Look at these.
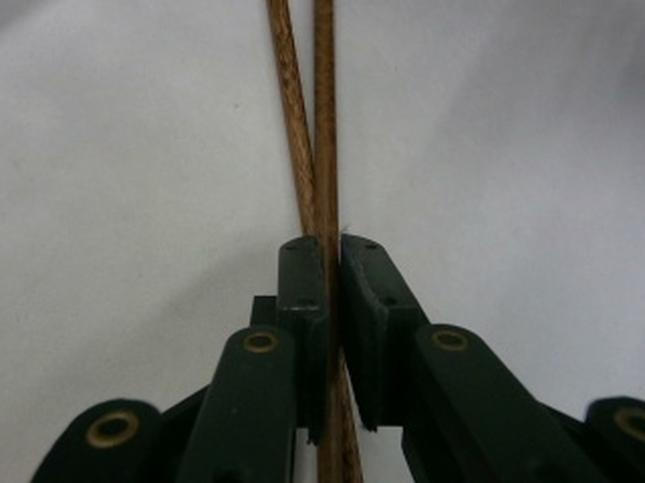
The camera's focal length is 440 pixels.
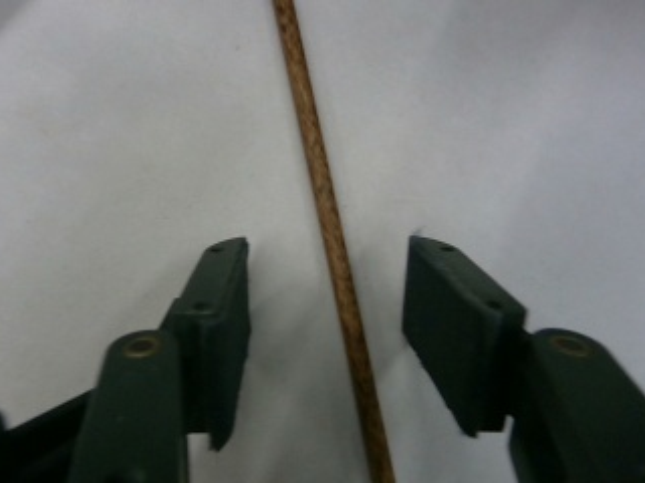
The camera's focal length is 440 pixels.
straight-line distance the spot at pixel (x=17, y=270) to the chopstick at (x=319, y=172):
3.3in
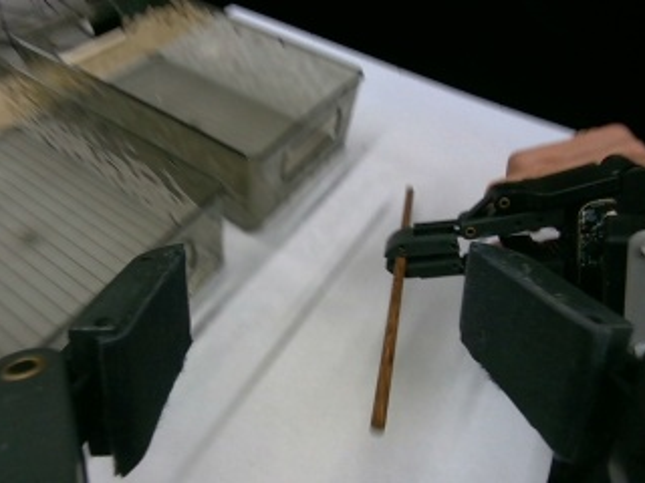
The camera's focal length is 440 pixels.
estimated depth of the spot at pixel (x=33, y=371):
2.4in
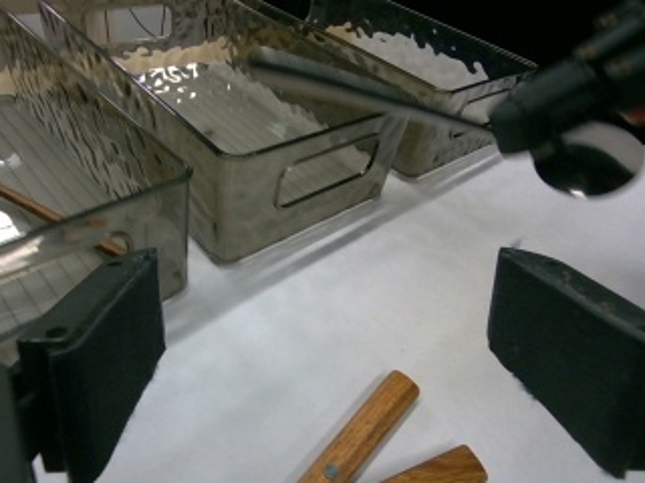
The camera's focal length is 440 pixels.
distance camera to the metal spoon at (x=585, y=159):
7.8in
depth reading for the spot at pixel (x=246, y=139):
14.0in
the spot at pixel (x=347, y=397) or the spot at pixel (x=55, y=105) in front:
The spot at pixel (x=347, y=397)
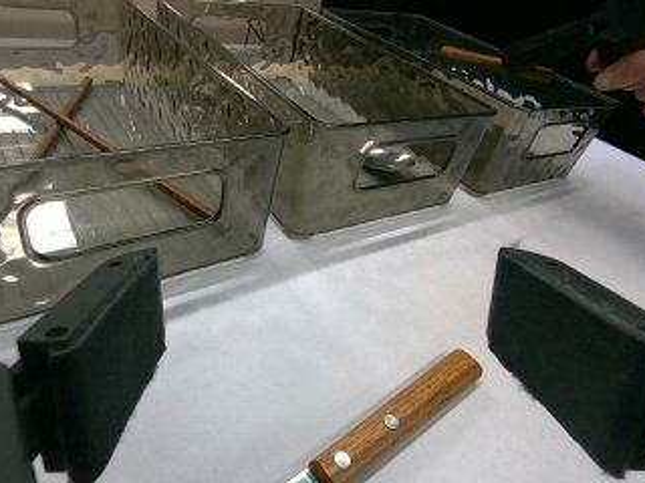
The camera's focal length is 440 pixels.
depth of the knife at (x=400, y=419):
6.9in
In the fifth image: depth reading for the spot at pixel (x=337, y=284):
9.7in
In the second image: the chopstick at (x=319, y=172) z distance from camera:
4.8in
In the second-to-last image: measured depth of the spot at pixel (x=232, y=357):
8.3in
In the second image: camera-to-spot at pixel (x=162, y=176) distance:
4.6in
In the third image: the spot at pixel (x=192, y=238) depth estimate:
10.1in
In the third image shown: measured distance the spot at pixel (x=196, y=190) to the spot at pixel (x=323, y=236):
4.4in
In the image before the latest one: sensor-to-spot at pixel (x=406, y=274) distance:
11.0in
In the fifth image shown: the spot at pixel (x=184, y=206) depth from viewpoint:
10.2in
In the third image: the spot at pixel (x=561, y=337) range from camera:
2.9in
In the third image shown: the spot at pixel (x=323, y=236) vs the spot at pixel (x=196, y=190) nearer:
The spot at pixel (x=196, y=190)
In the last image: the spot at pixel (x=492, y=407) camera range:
8.1in
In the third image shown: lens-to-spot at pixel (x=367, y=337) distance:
11.8in
